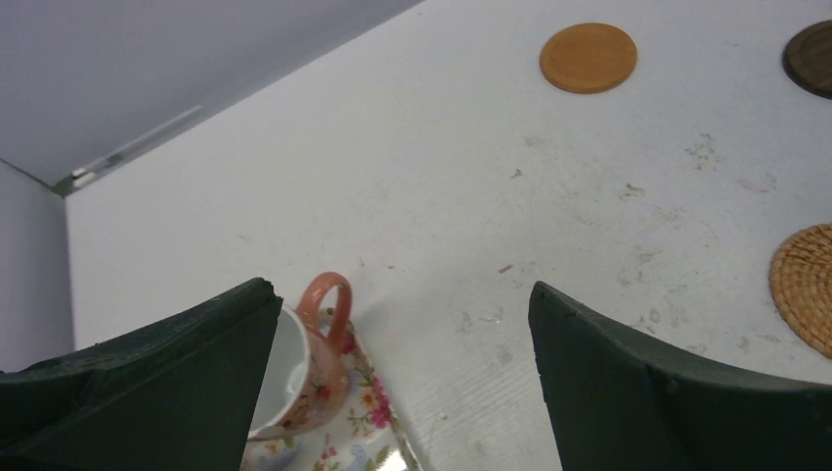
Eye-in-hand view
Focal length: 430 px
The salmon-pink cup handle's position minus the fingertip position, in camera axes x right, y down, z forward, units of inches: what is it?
(-2.0, 0.4, 5.3)
